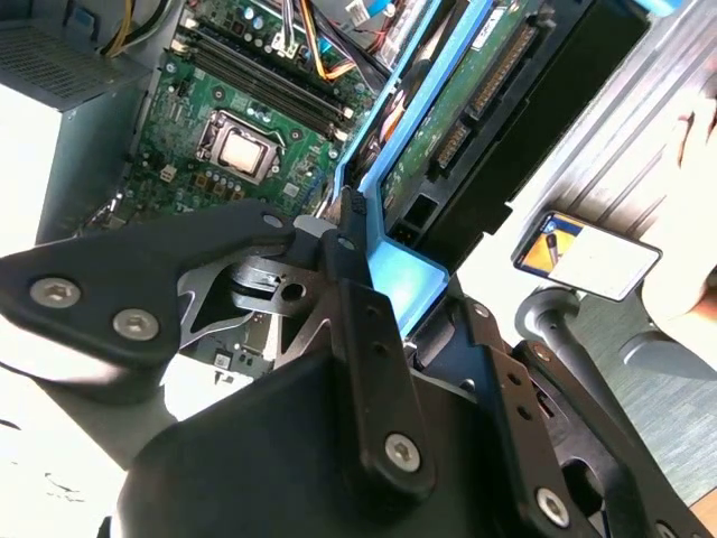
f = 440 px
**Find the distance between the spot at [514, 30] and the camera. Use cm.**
around 10.2 cm

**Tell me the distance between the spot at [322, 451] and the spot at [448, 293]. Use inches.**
around 3.0 in

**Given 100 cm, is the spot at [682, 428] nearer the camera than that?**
nope

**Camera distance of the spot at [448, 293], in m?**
around 0.131 m

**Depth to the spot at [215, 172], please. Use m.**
around 0.426 m

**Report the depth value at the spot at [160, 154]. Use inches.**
around 16.4 in

